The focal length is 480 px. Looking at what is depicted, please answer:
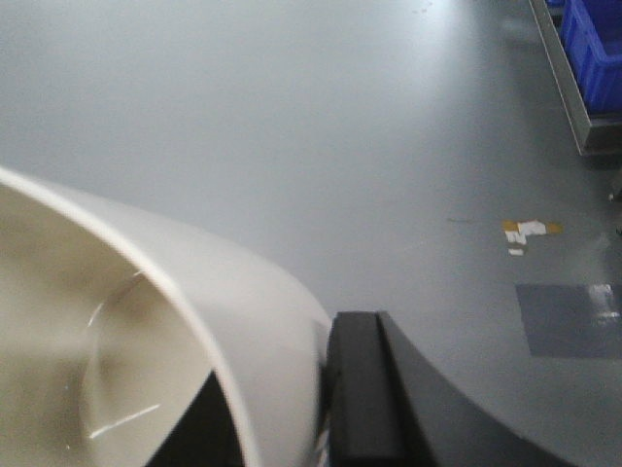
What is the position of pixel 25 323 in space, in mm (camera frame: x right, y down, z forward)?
(-85, 31, 143)

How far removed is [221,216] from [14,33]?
1363mm

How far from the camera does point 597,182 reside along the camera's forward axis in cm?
125.6

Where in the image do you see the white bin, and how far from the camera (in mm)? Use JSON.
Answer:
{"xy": [224, 282], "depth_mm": 91}

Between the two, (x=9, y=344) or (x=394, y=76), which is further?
(x=394, y=76)

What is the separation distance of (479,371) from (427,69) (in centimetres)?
98.2

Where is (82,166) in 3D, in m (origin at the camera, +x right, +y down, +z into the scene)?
(-0.705, -0.159, 1.480)

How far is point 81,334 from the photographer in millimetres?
155

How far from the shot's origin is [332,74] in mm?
1619

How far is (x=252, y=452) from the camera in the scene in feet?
0.228

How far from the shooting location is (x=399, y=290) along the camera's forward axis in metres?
1.141

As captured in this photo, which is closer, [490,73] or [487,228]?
[487,228]

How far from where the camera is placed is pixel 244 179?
1.390 m

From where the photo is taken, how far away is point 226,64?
5.604ft

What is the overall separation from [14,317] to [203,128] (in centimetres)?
144.8

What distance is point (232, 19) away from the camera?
6.115ft

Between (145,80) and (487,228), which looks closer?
(487,228)

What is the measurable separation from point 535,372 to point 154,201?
104.7 cm
